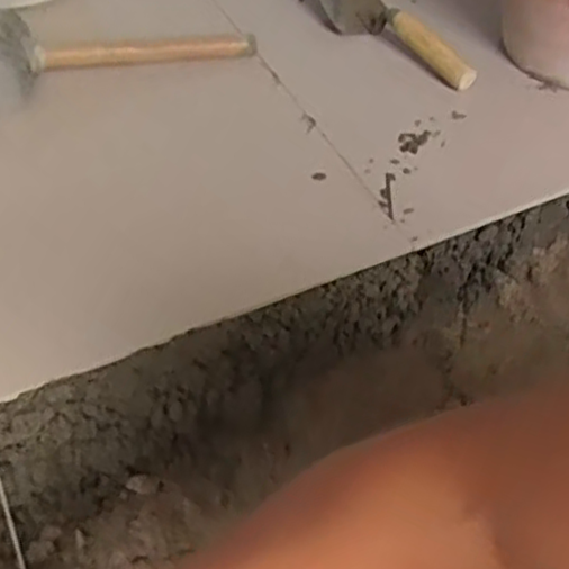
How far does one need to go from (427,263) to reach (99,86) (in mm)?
412

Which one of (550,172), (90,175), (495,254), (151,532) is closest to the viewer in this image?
(151,532)

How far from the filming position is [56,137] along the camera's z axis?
862 mm

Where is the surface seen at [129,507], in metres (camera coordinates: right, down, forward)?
(-0.114, 0.166, 0.604)

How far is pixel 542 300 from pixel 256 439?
0.995 ft

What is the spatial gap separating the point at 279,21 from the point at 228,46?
0.127 m

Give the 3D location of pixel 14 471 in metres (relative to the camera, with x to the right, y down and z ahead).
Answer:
(-0.202, 0.140, 0.614)

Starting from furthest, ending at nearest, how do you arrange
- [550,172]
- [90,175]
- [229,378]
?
[550,172] → [90,175] → [229,378]

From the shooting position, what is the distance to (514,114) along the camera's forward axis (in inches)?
35.79

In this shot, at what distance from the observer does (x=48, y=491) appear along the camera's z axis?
24.25 inches

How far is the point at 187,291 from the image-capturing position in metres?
0.841

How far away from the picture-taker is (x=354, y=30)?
944 millimetres

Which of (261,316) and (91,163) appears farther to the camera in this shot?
(91,163)

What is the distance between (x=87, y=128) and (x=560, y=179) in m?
0.575

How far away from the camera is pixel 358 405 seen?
67.9cm

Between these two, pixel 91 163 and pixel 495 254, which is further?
pixel 91 163

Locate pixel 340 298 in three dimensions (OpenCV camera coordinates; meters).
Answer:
(0.050, 0.012, 0.708)

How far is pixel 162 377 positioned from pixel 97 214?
0.889 ft

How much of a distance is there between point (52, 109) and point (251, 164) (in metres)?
0.221

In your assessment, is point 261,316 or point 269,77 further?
point 269,77

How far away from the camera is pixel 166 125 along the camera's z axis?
87.8 cm

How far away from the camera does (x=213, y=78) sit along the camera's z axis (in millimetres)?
886

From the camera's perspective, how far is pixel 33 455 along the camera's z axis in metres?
0.613
